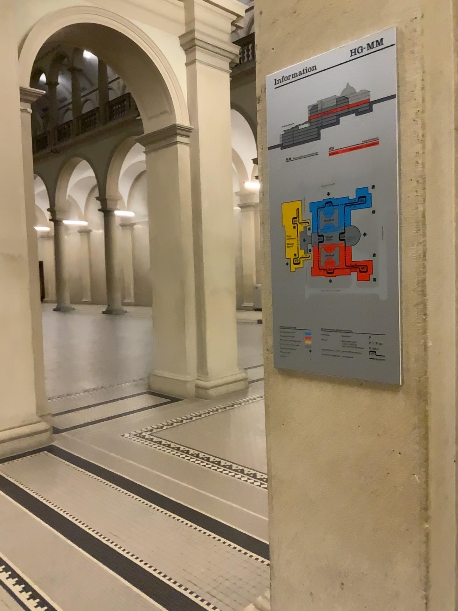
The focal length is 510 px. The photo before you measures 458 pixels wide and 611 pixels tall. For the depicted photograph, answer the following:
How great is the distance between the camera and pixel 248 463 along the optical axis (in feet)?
12.8

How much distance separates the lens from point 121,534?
2.90 meters

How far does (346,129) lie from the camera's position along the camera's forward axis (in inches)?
54.2

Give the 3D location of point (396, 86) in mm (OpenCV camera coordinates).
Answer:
(420, -531, 1270)

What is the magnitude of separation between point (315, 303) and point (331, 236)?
0.20 m

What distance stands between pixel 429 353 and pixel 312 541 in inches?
28.0

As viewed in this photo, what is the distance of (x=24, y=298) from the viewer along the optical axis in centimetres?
446

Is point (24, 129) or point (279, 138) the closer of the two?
point (279, 138)

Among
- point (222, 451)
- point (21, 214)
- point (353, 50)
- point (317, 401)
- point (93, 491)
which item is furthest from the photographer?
point (21, 214)

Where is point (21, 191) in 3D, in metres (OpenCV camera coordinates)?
(-1.81, -0.94, 4.45)

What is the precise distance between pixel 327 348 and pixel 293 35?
92 centimetres

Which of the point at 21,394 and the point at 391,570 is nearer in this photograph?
the point at 391,570

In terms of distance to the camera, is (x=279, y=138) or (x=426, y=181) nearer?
(x=426, y=181)

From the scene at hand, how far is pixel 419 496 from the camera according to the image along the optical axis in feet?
4.30

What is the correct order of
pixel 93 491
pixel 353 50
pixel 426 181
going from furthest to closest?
pixel 93 491 → pixel 353 50 → pixel 426 181

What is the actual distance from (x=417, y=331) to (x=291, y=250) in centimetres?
44

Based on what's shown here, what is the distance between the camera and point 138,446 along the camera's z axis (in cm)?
431

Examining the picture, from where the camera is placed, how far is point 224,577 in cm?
243

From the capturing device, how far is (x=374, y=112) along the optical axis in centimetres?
132

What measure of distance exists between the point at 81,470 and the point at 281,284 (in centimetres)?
296

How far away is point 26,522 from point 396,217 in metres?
2.91

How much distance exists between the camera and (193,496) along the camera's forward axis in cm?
335

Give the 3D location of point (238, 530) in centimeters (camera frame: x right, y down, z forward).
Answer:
(6, 131, 289)
